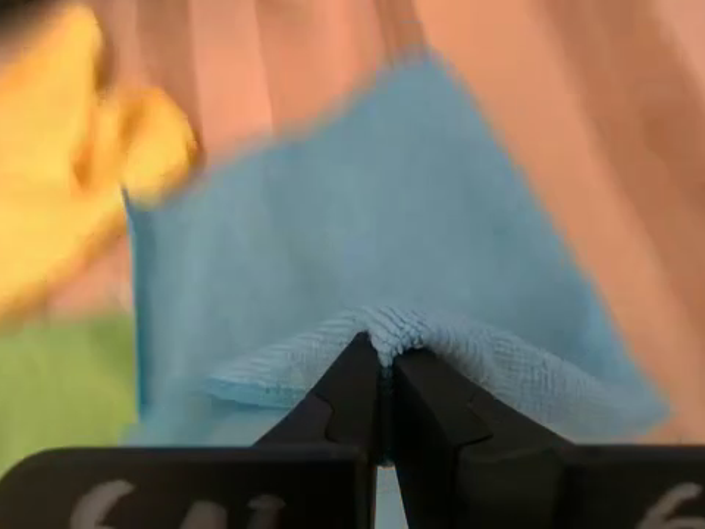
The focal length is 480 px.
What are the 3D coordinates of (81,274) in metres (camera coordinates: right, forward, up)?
(-0.155, 0.264, -0.005)

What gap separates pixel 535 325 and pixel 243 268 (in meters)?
0.13

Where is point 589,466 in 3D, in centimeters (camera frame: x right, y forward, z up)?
(1.7, 3.5, -1.5)

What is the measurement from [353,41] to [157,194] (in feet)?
0.44

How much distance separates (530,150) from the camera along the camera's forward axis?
20.0 cm

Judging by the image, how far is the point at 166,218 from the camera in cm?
25.2

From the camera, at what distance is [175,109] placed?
27.5 cm

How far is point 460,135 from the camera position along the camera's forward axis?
21.1 centimetres

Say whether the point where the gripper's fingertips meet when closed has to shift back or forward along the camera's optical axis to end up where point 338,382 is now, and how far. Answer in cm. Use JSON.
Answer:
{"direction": "back", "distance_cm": 3.3}

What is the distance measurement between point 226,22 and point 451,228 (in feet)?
0.65

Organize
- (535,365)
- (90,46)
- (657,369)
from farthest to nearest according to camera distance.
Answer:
1. (90,46)
2. (657,369)
3. (535,365)

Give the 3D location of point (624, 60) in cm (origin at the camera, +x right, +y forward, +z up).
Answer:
(11.2, 20.0, 8.4)

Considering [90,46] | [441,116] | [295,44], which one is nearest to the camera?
[441,116]

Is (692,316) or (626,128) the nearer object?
(692,316)

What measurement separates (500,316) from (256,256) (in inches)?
4.44

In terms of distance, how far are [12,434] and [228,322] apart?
0.452ft

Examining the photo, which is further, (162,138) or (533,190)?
(162,138)

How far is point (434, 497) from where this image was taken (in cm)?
6.8

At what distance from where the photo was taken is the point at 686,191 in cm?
17.7

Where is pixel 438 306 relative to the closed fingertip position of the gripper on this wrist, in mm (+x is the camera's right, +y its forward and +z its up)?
(28, 80, 4)

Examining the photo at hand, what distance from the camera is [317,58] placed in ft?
0.84

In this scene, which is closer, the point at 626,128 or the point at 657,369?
the point at 657,369

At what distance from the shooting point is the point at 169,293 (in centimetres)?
23.4

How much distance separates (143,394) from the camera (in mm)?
220

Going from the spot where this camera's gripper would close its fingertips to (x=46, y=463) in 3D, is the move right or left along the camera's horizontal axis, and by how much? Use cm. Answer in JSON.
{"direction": "left", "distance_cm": 2.8}

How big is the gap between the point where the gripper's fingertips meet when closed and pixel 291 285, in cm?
11.0

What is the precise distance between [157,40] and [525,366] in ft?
1.01
